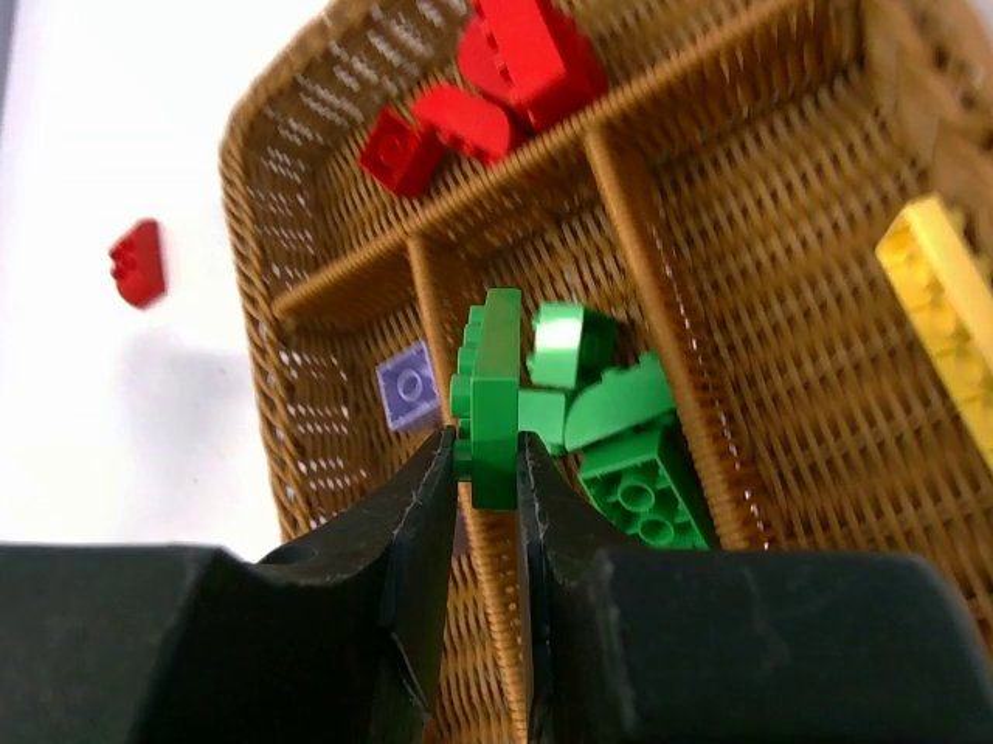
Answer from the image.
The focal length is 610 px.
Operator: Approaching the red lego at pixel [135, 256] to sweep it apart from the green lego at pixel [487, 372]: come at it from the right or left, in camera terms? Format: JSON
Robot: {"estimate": "right"}
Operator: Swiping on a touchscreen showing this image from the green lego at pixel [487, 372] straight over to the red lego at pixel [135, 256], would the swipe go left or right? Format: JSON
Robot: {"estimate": "left"}
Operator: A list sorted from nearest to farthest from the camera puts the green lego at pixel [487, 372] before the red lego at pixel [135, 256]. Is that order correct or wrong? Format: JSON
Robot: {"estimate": "correct"}
